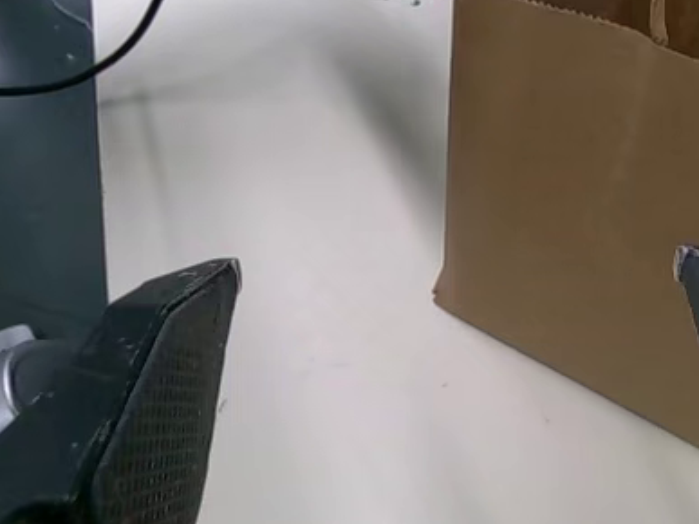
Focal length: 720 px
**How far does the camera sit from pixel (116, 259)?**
about 34.7 cm

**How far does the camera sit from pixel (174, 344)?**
about 7.7 cm

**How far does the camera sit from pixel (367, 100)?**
about 37.2 cm

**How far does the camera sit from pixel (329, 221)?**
about 33.6 cm

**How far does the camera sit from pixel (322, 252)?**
about 32.7 cm

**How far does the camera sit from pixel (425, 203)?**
about 33.1 cm

